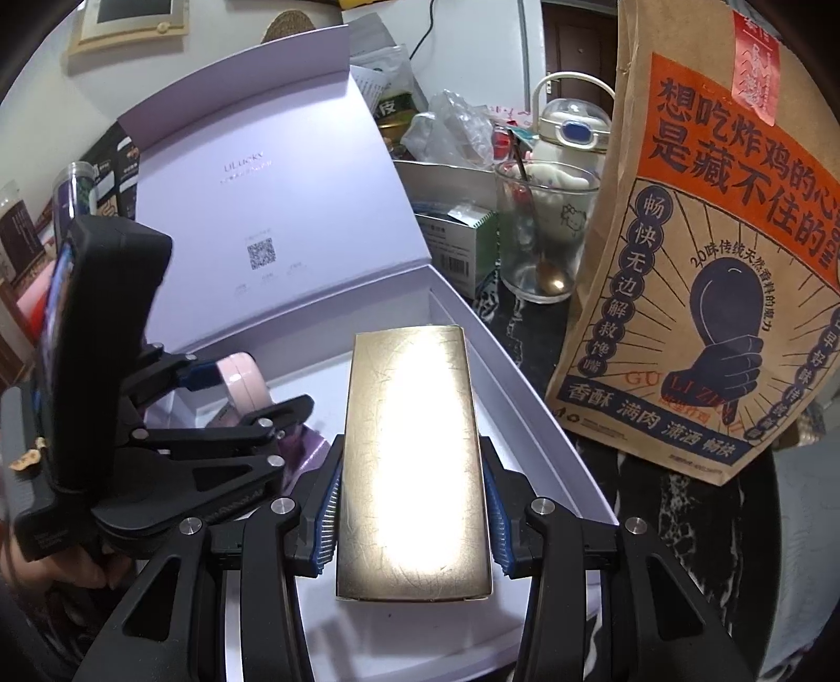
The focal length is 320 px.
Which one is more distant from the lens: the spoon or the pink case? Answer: The spoon.
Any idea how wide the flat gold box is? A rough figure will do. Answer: ~4cm.
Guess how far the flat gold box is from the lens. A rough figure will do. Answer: ~10cm.
